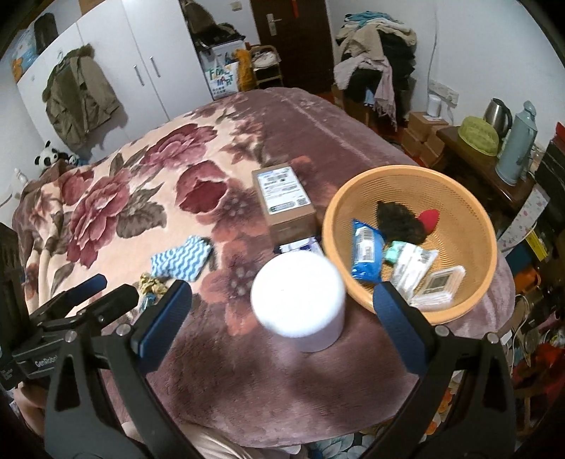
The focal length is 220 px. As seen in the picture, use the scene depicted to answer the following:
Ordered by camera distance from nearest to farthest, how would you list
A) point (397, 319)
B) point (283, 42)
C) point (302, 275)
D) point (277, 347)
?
1. point (397, 319)
2. point (302, 275)
3. point (277, 347)
4. point (283, 42)

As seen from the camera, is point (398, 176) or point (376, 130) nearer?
point (398, 176)

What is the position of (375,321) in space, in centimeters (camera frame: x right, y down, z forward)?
(14.5, 14.4, 28.1)

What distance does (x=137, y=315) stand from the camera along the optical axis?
36.3 centimetres

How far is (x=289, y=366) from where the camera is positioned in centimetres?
27.0

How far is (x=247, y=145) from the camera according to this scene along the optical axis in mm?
646

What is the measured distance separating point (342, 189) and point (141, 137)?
1.257 metres

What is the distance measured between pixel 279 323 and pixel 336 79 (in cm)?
166.4

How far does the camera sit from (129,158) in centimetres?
90.6

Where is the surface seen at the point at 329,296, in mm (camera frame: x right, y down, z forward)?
(48, 68, 197)

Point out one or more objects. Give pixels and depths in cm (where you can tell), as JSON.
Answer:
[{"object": "white tub", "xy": [298, 297], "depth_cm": 20.2}, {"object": "orange basket", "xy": [484, 226]}]

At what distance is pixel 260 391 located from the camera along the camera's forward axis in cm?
24.8

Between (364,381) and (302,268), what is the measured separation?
0.197 meters

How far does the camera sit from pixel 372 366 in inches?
9.38

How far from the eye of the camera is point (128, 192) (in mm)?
675

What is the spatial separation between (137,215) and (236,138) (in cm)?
41.6

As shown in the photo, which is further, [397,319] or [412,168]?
[412,168]

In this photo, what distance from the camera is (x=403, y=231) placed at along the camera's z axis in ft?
1.061
